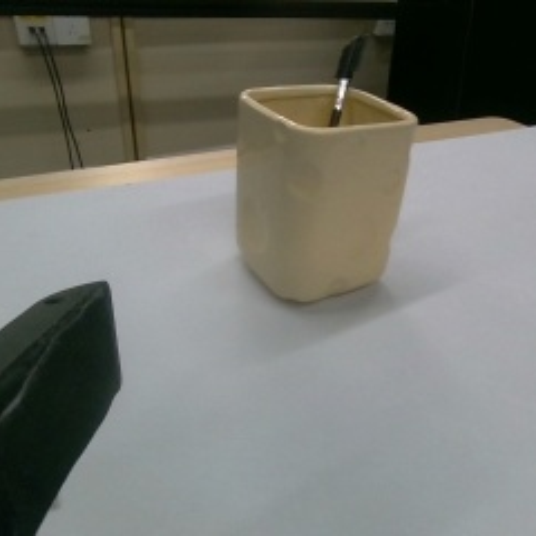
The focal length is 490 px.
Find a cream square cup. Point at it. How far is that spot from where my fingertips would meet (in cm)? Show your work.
Where the fingertips would meet: at (334, 300), depth ≈ 11.4 cm
Cream square cup: at (322, 190), depth ≈ 24.5 cm
Forward = object depth - fingertip depth = 24.5 - 11.4 = 13.1 cm
Right of the fingertips ≈ 0.5 cm
Down from the fingertips ≈ -4.6 cm
Distance = sqrt(forward^2 + right^2 + down^2) = sqrt(13.1^2 + 0.5^2 + (-4.6)^2) = 13.9 cm
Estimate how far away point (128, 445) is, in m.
0.206
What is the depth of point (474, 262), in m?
0.350
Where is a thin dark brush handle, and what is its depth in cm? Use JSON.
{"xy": [345, 72], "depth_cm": 30.1}
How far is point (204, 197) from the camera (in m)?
0.401
